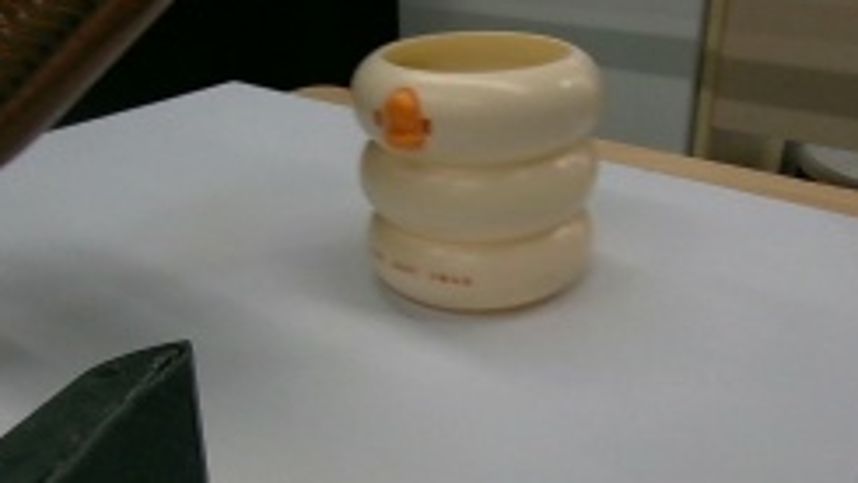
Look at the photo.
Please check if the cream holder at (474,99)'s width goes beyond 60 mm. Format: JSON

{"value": true}

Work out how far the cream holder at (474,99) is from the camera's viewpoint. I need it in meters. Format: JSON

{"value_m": 0.278}

